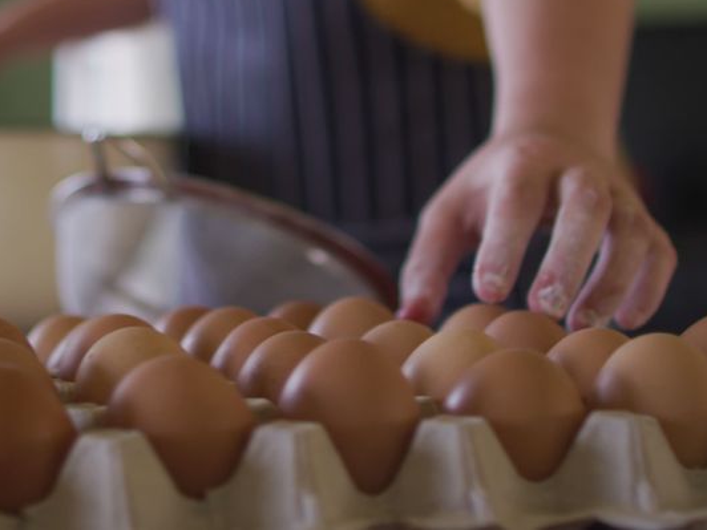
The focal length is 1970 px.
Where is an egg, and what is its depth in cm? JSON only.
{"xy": [355, 407], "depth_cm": 65.2}
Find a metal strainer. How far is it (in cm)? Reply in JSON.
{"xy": [193, 243], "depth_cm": 101.7}
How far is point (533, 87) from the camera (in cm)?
88.9
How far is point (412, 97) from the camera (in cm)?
124.1
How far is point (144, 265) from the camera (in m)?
1.064
